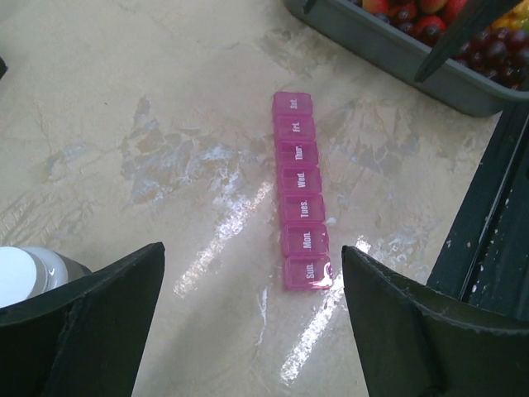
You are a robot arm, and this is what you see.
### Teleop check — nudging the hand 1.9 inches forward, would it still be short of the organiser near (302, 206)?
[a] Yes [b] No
[a]

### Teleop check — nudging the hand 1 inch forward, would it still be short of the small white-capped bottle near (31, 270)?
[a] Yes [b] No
[b]

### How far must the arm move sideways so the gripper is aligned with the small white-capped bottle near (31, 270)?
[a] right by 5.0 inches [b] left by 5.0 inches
[b]

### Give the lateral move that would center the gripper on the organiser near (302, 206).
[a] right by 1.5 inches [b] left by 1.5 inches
[a]

